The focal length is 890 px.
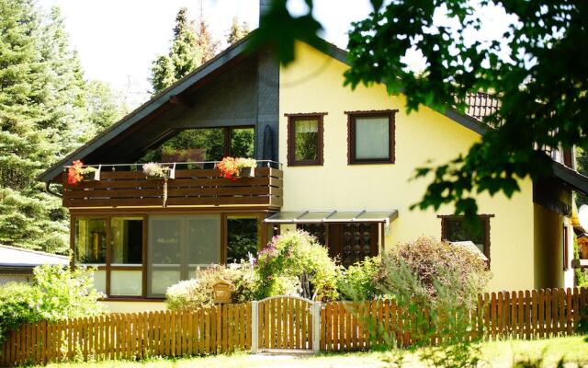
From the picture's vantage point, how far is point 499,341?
15.4m

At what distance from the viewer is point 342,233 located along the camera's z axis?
2184 centimetres

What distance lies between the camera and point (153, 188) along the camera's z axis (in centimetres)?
2189

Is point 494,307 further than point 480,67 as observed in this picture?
Yes

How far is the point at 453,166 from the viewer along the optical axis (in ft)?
18.9

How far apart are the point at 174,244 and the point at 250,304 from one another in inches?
250

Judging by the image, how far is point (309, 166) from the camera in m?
22.2

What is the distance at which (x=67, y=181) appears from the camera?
2248 centimetres

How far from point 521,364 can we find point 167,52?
38042mm

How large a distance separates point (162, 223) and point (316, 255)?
17.6ft

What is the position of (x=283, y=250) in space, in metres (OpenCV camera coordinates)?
(-0.22, 1.37, 18.30)

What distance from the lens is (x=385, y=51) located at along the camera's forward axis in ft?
24.7

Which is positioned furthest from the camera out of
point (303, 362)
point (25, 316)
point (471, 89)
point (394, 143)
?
point (394, 143)

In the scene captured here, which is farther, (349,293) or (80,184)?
(80,184)

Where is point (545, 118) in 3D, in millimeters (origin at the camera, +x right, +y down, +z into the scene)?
(1553, -406, 5480)

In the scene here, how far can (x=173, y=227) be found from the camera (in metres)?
22.2

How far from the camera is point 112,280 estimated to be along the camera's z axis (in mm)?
22375

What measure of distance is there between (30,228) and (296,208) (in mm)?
21470

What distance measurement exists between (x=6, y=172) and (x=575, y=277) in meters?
26.5

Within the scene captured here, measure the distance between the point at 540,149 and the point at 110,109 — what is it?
158ft

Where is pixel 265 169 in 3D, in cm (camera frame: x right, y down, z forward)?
(-66, -34, 2102)

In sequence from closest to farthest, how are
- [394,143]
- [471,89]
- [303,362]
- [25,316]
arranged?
[471,89] < [303,362] < [25,316] < [394,143]
